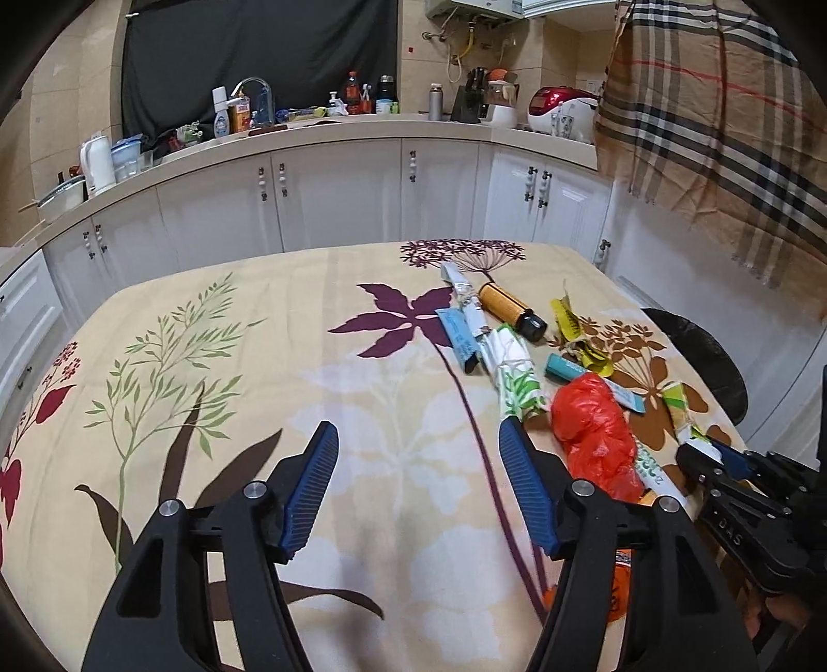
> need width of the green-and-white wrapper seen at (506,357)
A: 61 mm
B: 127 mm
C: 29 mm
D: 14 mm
C
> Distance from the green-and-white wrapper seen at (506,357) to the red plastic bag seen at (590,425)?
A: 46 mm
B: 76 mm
B
